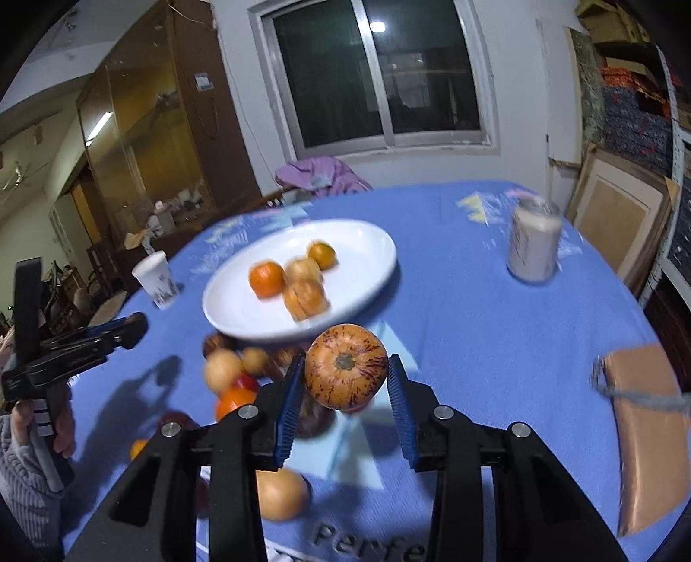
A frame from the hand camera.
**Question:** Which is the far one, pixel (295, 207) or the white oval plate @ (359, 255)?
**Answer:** Pixel (295, 207)

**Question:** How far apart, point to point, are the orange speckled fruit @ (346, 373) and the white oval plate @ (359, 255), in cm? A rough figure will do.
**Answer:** Approximately 27 centimeters

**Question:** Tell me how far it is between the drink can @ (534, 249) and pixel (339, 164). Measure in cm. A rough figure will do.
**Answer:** Approximately 101 centimeters

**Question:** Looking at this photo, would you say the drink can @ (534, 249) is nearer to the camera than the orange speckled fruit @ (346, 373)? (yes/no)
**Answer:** No

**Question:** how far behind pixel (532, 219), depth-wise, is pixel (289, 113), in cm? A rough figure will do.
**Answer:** Approximately 105 centimeters

